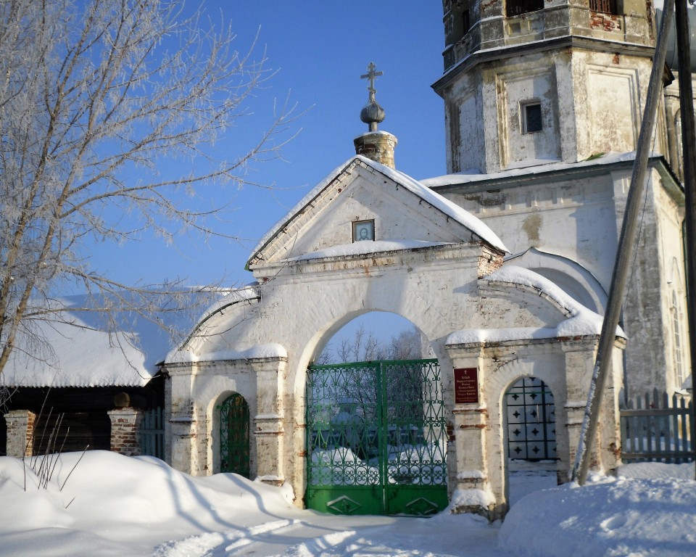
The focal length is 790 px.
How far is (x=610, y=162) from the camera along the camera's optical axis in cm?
1488

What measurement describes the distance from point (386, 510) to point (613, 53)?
1045 centimetres

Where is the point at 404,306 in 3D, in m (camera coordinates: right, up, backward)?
(0.81, -0.40, -11.25)

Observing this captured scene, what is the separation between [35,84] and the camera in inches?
304

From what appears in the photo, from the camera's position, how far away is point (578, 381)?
997 centimetres

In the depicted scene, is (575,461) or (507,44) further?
(507,44)

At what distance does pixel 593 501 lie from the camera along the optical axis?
7383 millimetres

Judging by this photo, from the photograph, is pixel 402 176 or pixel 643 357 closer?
pixel 402 176

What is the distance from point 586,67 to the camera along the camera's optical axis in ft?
52.2

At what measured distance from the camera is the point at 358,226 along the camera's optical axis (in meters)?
11.9

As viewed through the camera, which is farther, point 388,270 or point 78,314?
point 78,314

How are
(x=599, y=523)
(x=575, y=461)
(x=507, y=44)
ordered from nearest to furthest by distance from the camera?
1. (x=599, y=523)
2. (x=575, y=461)
3. (x=507, y=44)

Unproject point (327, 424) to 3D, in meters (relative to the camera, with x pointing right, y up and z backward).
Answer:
(-0.31, -2.20, -11.84)

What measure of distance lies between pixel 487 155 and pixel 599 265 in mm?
3258

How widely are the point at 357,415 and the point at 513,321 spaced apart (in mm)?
2691

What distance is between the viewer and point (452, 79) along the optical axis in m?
17.3

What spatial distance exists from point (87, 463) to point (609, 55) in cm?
1264

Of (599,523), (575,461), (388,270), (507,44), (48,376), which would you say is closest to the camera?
(599,523)

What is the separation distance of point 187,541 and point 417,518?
3.48 metres

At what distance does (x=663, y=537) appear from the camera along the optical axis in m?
6.30

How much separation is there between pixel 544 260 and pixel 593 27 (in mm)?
4903

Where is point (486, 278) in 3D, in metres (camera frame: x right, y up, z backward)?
(1.90, 0.00, -10.84)

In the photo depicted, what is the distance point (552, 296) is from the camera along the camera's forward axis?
10367 mm
